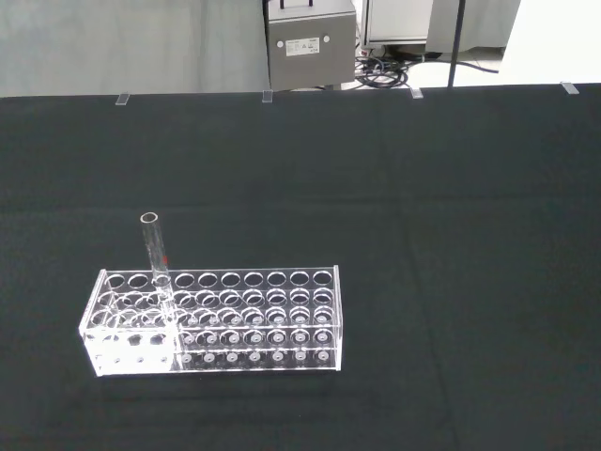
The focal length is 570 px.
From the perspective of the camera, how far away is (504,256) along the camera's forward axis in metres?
0.727

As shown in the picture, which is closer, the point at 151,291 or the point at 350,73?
the point at 151,291

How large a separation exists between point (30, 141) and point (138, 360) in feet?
1.683

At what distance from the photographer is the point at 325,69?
7.269 feet

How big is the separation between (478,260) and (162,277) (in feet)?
1.273

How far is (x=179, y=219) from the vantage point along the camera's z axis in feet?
2.571

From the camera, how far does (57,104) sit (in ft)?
3.371

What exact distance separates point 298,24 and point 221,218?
58.31 inches

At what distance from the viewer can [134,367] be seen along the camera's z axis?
23.41 inches

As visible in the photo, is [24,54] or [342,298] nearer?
[342,298]

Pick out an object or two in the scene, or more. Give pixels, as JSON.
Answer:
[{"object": "clear plastic rack", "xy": [212, 320]}, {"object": "slim clear glass test tube", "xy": [155, 254]}]

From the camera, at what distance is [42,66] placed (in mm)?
1710

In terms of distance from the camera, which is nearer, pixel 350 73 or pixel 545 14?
pixel 545 14

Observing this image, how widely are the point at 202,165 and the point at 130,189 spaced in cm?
11.4

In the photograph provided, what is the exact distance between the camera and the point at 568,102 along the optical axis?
3.391 feet

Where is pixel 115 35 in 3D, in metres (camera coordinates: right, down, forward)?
(-0.552, -0.561, 1.695)

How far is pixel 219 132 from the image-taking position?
95.7 centimetres

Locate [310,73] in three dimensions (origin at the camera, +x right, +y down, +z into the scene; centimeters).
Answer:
(2.6, -58.8, 220.9)
